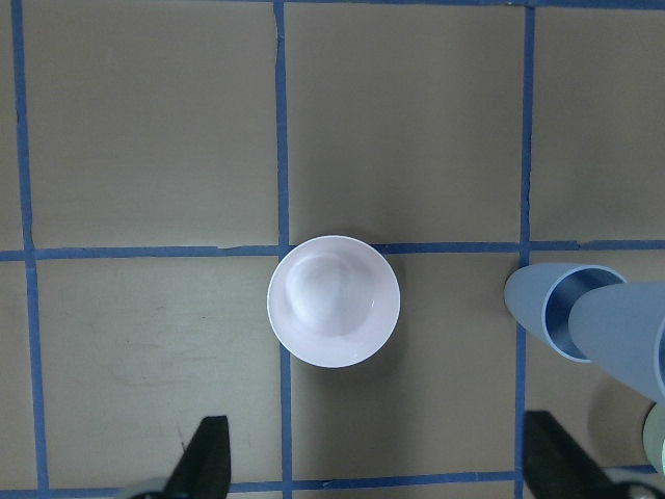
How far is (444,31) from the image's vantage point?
46.5 cm

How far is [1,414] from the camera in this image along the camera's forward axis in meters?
0.468

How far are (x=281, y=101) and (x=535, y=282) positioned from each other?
286 mm

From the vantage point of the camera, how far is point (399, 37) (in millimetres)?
463

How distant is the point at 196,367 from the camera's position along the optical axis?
0.475 meters

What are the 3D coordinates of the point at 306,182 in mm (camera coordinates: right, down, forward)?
(-28, -67, 468)

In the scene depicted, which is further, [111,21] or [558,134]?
[558,134]

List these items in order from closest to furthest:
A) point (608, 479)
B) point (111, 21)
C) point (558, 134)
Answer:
point (608, 479), point (111, 21), point (558, 134)

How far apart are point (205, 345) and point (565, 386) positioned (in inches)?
14.56

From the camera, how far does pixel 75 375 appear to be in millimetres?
469

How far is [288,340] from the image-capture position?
17.39 inches

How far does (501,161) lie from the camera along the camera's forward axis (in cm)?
47.7

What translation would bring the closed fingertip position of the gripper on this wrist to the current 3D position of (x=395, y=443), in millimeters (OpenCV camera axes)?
(49, 139, 332)

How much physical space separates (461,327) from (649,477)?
265mm

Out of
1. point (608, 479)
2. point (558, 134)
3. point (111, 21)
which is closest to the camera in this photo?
point (608, 479)

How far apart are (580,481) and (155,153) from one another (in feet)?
1.445

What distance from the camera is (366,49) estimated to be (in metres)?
0.462

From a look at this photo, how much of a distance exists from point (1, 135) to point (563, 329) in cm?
53.6

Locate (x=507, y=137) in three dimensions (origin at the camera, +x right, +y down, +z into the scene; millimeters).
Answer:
(170, -112, 476)

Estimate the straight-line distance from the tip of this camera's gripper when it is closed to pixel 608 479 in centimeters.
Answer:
7.0

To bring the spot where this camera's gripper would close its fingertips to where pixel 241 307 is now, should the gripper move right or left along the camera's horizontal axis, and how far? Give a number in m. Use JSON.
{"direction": "left", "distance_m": 0.105}

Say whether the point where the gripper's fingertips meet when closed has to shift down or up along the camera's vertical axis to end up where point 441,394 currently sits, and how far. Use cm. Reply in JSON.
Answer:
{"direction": "down", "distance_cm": 8.8}

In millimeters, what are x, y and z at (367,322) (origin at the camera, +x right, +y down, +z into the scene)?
(31, 69, 469)

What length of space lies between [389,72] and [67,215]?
33.7 centimetres

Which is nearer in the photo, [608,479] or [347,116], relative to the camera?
[608,479]

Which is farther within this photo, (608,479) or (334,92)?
(334,92)

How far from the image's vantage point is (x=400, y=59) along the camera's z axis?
465mm
